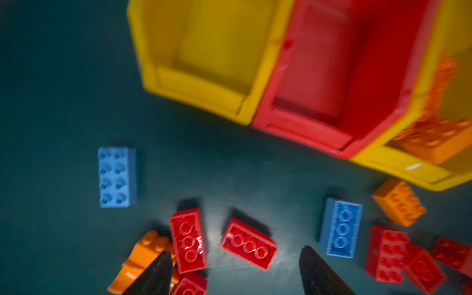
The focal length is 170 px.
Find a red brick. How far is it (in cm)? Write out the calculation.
Pixel: (249, 244)
Endpoints: (242, 258), (256, 230)
Apparent span = sqrt((256 - 242)^2 + (258 - 230)^2) = 31 px
Physical span: about 3.6 cm
Depth = focal length * physical span / apparent span = 170 * 3.6 / 31 = 19.7 cm
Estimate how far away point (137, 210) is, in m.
0.215
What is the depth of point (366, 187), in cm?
22.9
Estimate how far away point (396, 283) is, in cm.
23.8
